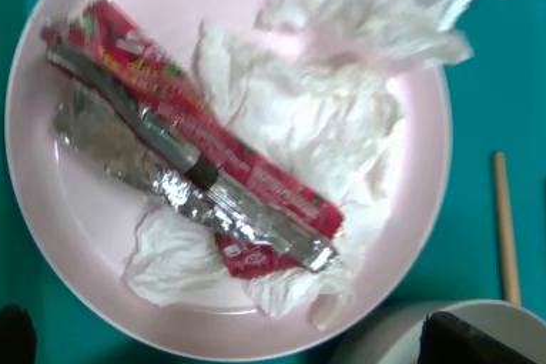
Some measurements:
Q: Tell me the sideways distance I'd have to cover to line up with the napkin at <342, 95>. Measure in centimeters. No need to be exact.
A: To be in line with the napkin at <342, 95>, the fingertips should slide 5 cm to the right.
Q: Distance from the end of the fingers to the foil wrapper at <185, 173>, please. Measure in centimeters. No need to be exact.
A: The foil wrapper at <185, 173> sits 6 cm from the gripper's fingertips.
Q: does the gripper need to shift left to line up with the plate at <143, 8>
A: yep
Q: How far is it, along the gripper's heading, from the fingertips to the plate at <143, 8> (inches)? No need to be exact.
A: Ignoring sideways offset, the plate at <143, 8> is ahead of the fingertips along the gripper's pointing direction by 5 in.
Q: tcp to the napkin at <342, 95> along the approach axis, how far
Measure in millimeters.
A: To be level with the napkin at <342, 95>, the gripper must still advance 136 mm.
